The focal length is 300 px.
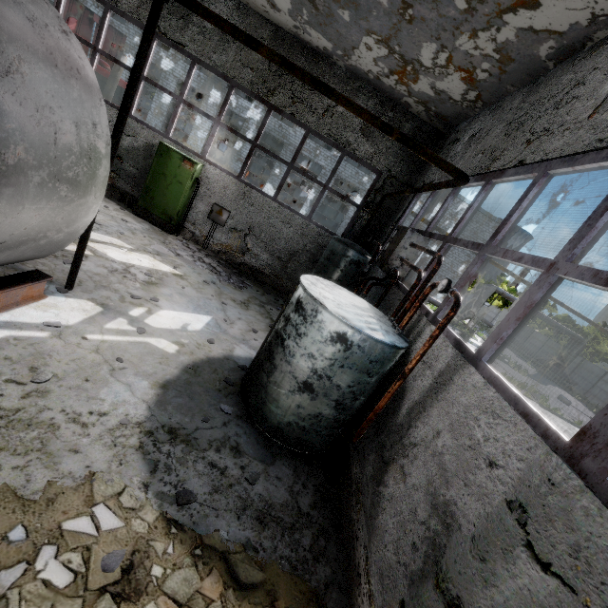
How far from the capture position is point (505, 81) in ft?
19.0

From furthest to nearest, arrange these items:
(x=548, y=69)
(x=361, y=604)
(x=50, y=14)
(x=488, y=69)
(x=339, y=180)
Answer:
(x=339, y=180) > (x=488, y=69) > (x=548, y=69) > (x=50, y=14) > (x=361, y=604)

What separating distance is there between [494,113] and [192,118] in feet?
169

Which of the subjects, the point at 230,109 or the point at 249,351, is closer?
the point at 249,351

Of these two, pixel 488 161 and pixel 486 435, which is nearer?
pixel 486 435

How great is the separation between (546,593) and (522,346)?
156ft

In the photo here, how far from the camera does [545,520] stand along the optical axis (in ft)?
6.33

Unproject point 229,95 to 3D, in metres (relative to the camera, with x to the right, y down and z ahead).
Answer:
(-2.29, -6.40, 9.34)

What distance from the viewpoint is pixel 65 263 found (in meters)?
5.68

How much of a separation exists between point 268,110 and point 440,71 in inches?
197

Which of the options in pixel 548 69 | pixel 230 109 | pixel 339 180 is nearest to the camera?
pixel 548 69

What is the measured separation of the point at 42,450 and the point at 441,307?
4.96 meters

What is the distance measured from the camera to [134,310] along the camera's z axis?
5555mm

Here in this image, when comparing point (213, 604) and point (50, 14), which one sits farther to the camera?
point (50, 14)

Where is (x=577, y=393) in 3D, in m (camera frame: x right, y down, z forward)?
(28.44, 9.35, 31.66)

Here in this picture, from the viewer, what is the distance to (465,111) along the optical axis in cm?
755

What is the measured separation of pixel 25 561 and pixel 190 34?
11881mm

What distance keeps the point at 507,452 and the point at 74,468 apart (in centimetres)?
385

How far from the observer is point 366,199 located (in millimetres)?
10023

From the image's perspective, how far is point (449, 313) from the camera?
367 cm

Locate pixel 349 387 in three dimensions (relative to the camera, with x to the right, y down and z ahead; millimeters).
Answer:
(629, 1158, 4234)

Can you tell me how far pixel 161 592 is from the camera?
8.05 ft

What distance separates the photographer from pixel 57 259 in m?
5.69
